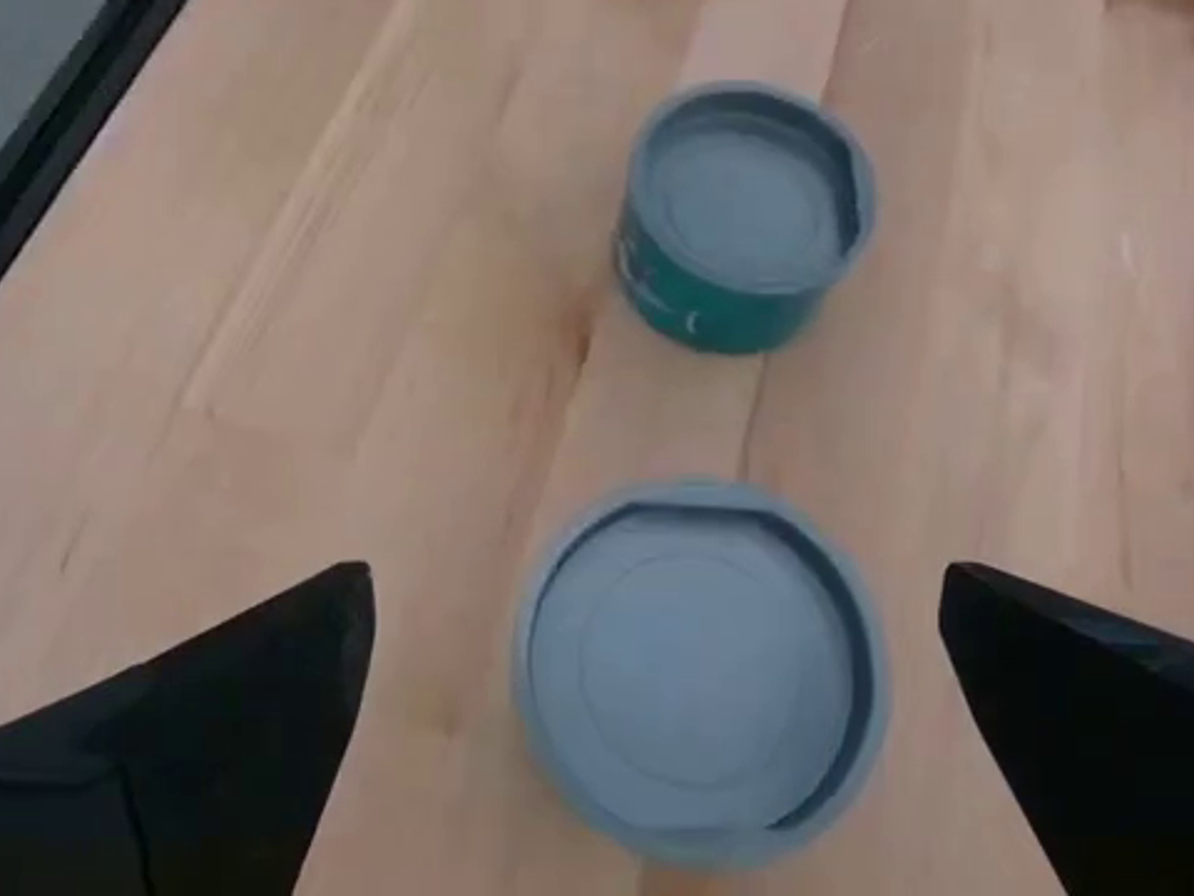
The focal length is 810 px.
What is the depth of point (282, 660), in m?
0.080
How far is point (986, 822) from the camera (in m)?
0.185
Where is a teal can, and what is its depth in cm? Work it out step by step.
Position in the image: (745, 225)
Opposite edges: (677, 339), (799, 97)
Apparent span = sqrt((799 - 677)^2 + (339 - 97)^2) = 271 px
True span: about 7.2 cm
Distance = focal length * true span / apparent span = 810 * 7.2 / 271 = 21.5 cm
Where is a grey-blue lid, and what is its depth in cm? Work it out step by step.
Position in the image: (702, 663)
Opposite edges: (564, 537), (837, 810)
Apparent span = sqrt((837 - 564)^2 + (810 - 537)^2) = 386 px
True span: about 6.3 cm
Distance = focal length * true span / apparent span = 810 * 6.3 / 386 = 13.2 cm
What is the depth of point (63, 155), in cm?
22.1
